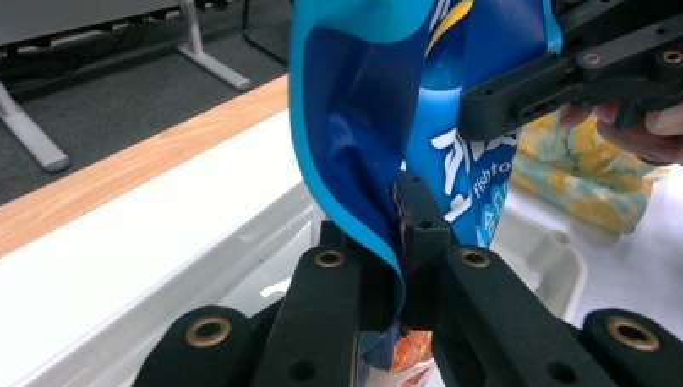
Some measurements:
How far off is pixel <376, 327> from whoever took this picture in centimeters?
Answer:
8.2 cm
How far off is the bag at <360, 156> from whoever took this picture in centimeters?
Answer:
8.6 cm
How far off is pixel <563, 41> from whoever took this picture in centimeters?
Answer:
15.0 cm
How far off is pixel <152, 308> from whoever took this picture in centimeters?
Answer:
21.9 cm
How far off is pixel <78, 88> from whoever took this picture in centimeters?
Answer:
150.6 cm
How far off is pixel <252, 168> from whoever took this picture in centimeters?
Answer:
34.7 cm
